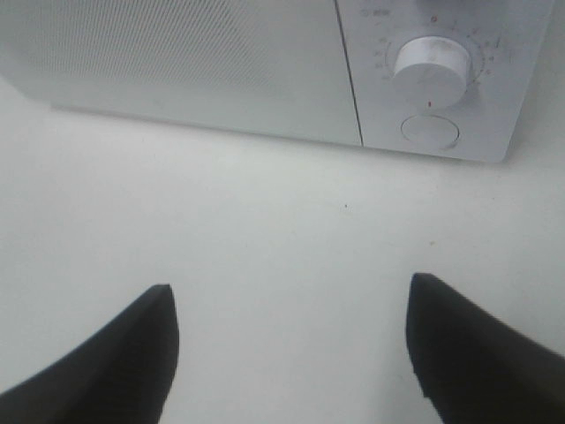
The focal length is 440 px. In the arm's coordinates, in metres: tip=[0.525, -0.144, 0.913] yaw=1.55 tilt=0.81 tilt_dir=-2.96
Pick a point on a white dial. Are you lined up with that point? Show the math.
White dial: at (433, 65)
Where the gripper would land if lowered straight down: (334, 359)
Error right in the picture ~ 0.063 m
Error up in the picture ~ 0.124 m
Picture right, in the arm's axes = (cos(yaw), sin(yaw)) = (cos(1.55), sin(1.55)) = (0.021, 1.000)
Picture up, in the arm's axes = (-sin(yaw), cos(yaw)) = (-1.000, 0.021)
Move = error right * picture right + error up * picture up = 0.063 * (0.021, 1.000) + 0.124 * (-1.000, 0.021) = (-0.123, 0.066) m
Goal = tip + move = (0.525, -0.144) + (-0.123, 0.066) = (0.402, -0.078) m
Distance to move = sqrt((-0.123)**2 + 0.066**2) = 0.140 m
Lined up (within 0.02 m)? 0.140 >= 0.02, so no
